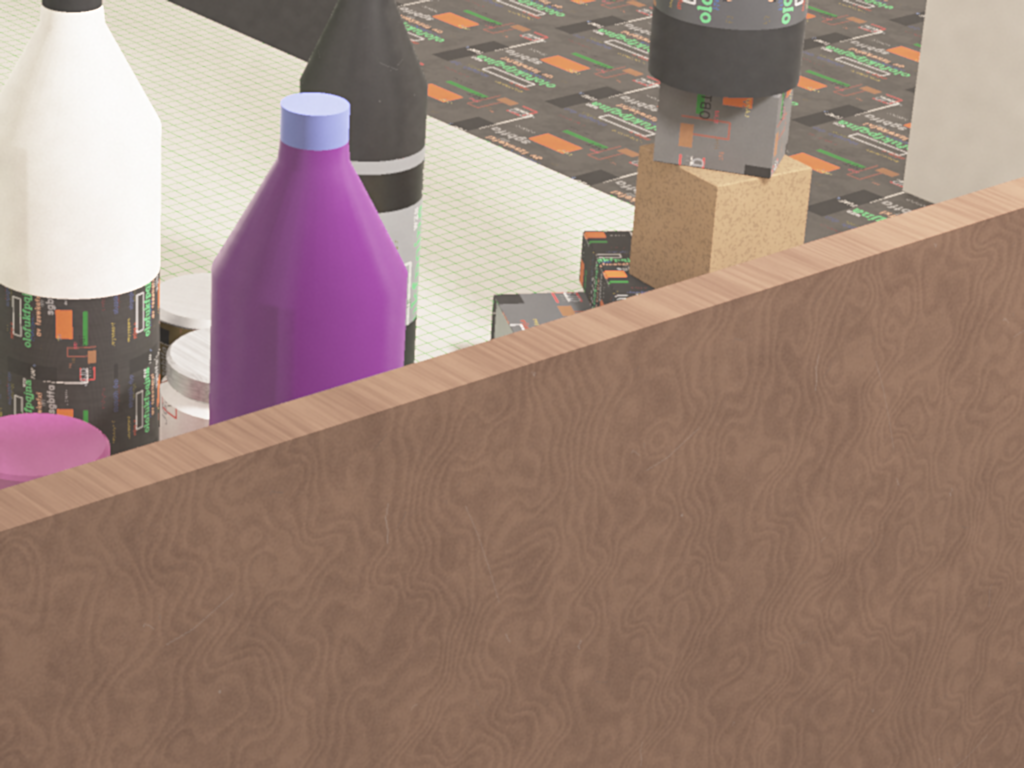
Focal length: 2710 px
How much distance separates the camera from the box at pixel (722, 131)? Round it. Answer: 1.6 m.
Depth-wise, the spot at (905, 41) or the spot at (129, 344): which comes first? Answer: The spot at (129, 344).
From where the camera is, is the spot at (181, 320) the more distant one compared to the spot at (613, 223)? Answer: No.
